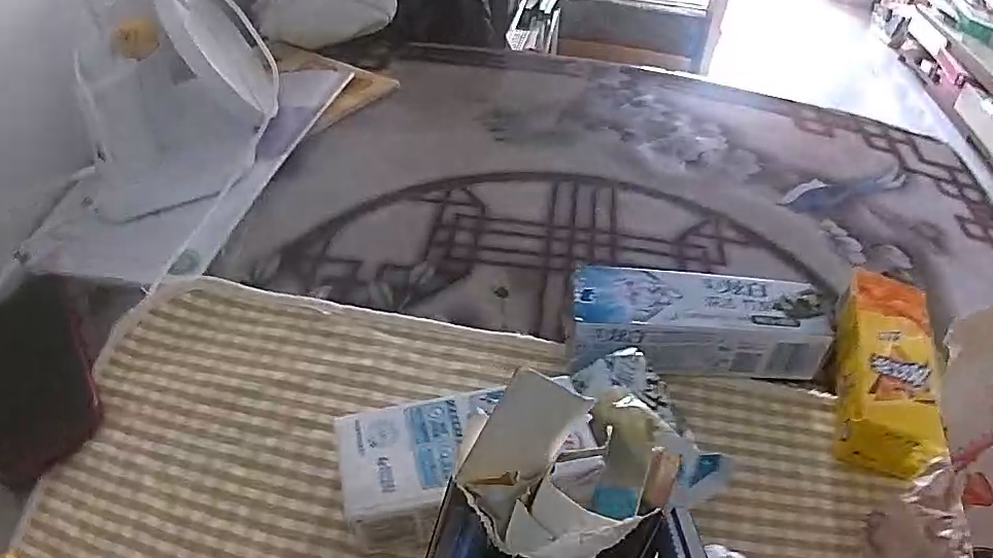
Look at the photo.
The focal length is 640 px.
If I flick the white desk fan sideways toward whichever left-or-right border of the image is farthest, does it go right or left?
right

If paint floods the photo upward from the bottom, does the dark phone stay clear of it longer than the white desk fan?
no

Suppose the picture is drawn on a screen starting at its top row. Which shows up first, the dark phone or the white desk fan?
the white desk fan

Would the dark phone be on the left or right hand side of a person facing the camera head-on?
right

